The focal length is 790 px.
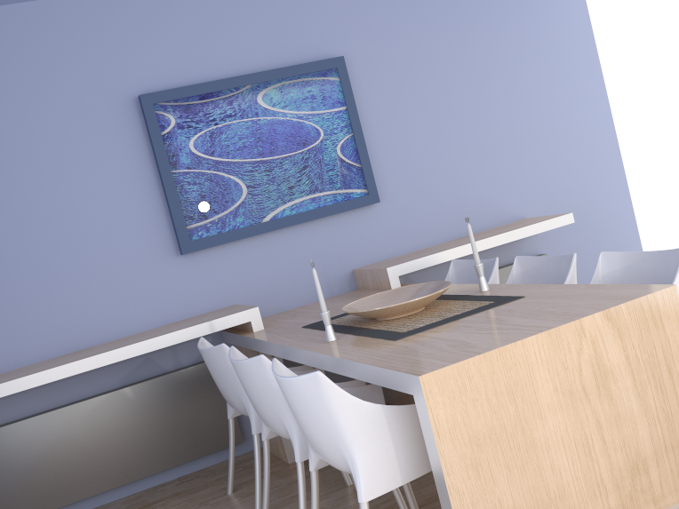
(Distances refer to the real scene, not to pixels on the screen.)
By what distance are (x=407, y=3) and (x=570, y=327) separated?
308 cm

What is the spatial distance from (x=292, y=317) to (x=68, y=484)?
146cm

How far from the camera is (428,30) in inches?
199

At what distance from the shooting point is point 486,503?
2.38 meters

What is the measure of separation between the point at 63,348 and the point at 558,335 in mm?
2710

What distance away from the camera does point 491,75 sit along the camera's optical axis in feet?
17.1

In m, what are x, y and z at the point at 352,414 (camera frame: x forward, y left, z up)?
(2.39, -0.04, -0.49)

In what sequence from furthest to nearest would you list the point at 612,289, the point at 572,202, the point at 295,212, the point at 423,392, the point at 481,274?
the point at 572,202
the point at 295,212
the point at 481,274
the point at 612,289
the point at 423,392

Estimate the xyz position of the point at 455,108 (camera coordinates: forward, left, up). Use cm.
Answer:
(510, -74, 93)

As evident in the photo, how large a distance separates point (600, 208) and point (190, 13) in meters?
3.03

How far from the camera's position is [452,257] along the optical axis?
4.53 metres

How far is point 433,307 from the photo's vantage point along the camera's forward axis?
11.2ft

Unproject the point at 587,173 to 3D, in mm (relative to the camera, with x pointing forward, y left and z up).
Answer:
(5488, -1694, 552)

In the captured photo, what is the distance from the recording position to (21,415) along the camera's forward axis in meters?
4.03

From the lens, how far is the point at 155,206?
14.2 feet

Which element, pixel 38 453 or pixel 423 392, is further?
pixel 38 453

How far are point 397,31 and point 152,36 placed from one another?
1535 mm

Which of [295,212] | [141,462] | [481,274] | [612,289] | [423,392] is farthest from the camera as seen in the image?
[295,212]

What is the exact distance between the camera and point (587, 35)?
553cm

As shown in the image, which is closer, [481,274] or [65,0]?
[481,274]

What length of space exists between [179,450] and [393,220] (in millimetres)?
1876

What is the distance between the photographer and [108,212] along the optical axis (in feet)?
13.9

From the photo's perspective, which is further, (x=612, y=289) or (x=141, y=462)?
(x=141, y=462)
